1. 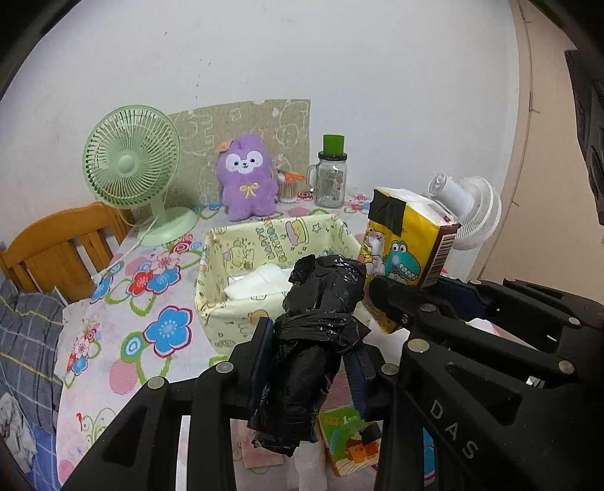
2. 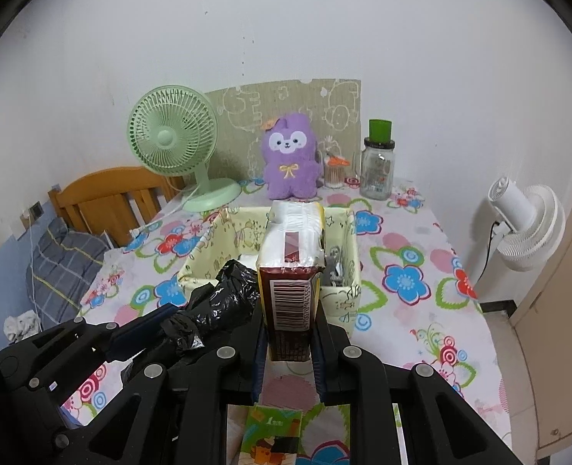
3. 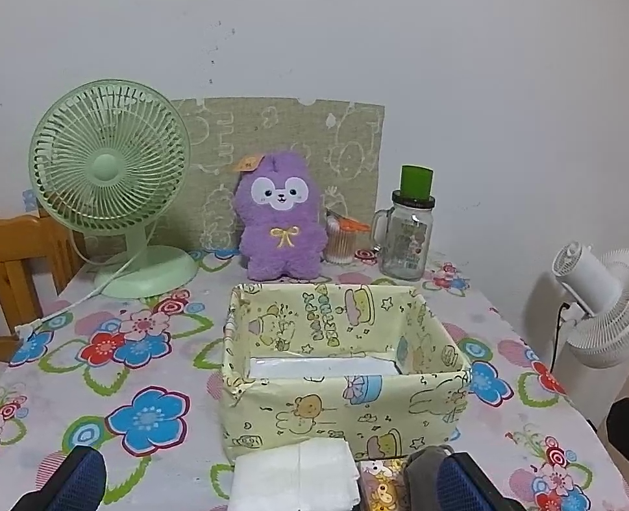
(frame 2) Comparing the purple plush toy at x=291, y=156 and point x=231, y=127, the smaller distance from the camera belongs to the purple plush toy at x=291, y=156.
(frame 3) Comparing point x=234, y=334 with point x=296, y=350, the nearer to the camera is point x=234, y=334.
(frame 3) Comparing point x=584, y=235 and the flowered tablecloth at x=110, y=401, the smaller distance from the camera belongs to the flowered tablecloth at x=110, y=401.
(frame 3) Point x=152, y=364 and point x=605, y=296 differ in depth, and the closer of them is point x=152, y=364.
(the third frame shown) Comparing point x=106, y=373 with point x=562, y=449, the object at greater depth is point x=106, y=373.
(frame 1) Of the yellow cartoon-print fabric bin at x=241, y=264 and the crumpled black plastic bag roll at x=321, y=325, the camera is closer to the crumpled black plastic bag roll.
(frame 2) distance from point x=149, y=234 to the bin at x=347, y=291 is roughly 49.3cm
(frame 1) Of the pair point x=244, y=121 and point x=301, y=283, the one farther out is point x=244, y=121.
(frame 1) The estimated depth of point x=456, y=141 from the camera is 68.1cm.
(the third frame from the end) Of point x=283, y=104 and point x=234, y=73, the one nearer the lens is point x=234, y=73.
